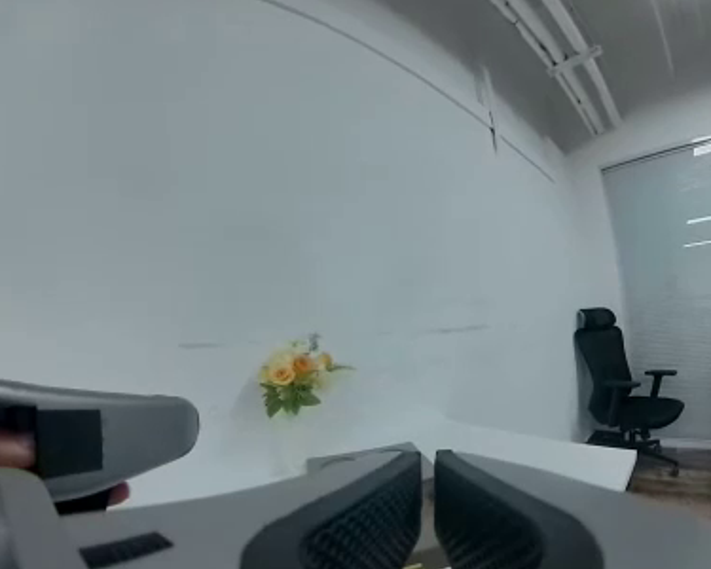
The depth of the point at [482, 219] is 114 centimetres.
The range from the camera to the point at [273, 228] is 69 centimetres.
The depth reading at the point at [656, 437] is 124 centimetres.
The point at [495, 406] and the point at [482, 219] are 81 centimetres apart.
